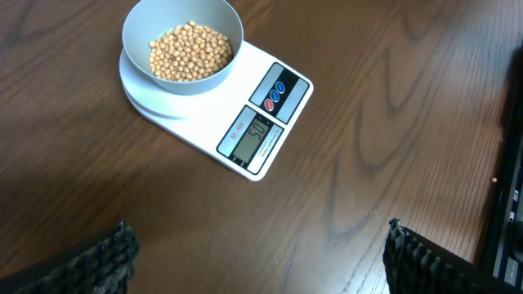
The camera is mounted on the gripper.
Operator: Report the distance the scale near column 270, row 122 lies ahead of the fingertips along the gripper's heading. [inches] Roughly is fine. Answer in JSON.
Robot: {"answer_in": 9}
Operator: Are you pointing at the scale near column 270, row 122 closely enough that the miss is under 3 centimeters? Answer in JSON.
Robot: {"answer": false}
